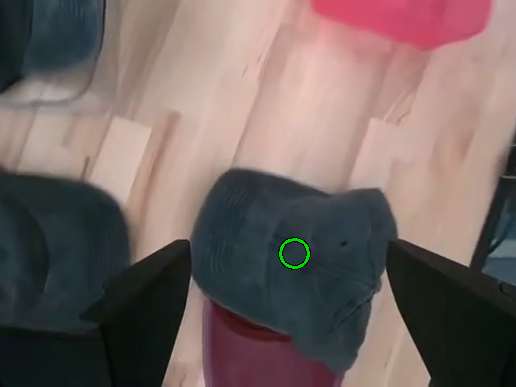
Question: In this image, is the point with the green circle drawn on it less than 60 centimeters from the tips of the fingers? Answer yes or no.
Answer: Yes

